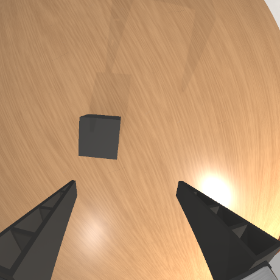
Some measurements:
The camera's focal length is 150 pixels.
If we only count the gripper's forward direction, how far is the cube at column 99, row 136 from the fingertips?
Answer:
Still 3.7 cm.
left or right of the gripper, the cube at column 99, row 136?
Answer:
Should be left.
